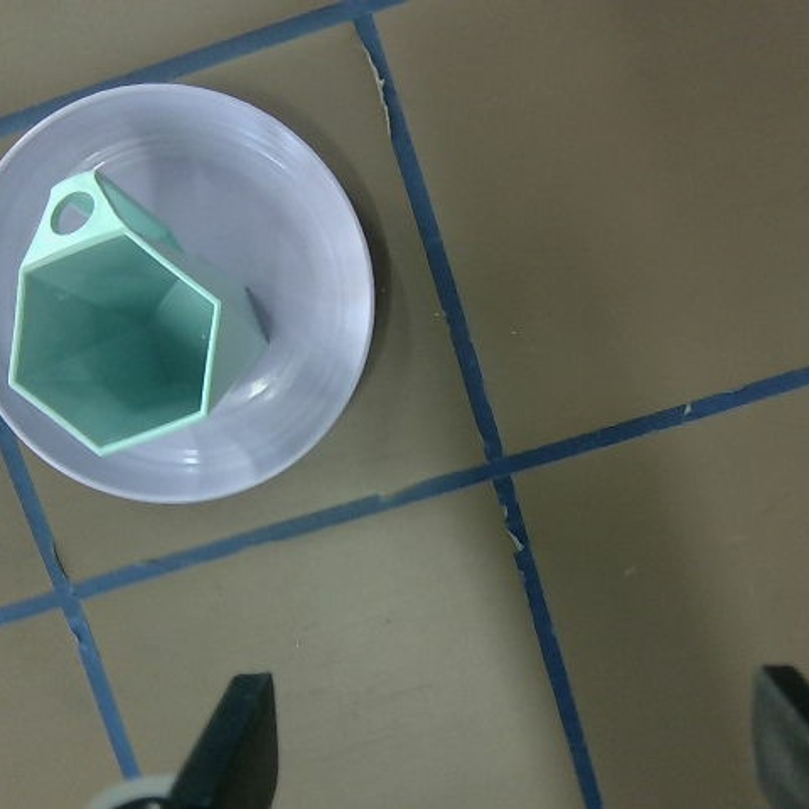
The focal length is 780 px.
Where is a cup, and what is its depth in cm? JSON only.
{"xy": [115, 337], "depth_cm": 36.9}
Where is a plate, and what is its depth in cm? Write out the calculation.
Pixel: (300, 253)
Endpoints: (166, 85), (166, 503)
Size in the image = 503 - 85 = 418 px
Actual size ~ 20.0 cm
Depth = focal length * actual size / size in the image = 780 * 20.0 / 418 = 37.3 cm
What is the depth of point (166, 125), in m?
0.379
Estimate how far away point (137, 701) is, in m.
0.430
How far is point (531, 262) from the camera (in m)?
0.397
